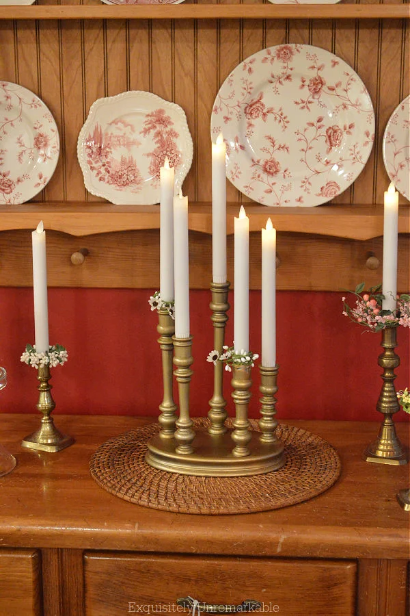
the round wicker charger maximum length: 0.35 metres
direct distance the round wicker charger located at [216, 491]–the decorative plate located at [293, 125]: 0.60 metres
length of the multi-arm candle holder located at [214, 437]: 0.28 metres
